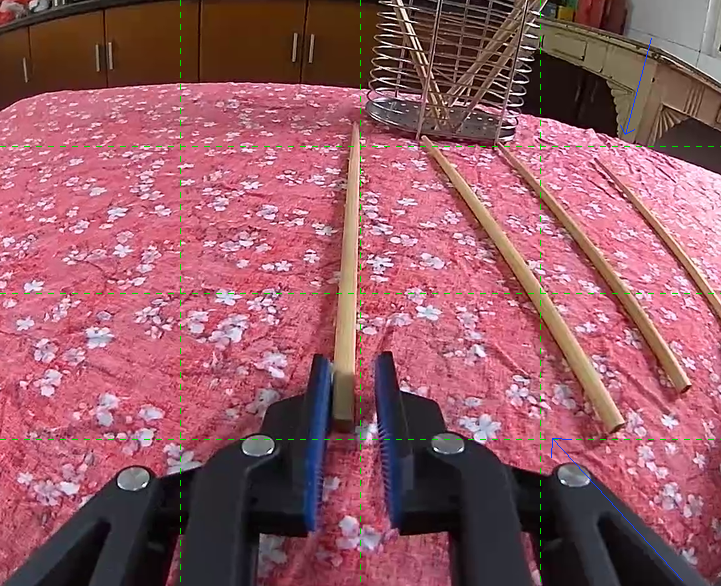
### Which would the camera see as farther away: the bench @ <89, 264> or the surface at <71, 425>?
bench @ <89, 264>

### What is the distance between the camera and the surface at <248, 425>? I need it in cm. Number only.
11.5

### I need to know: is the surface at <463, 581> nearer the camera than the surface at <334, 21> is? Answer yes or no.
Yes

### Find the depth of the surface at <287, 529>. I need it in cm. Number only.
6.5

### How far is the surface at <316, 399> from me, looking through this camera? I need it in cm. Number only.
9.8

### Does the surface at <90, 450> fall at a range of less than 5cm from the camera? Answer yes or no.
No

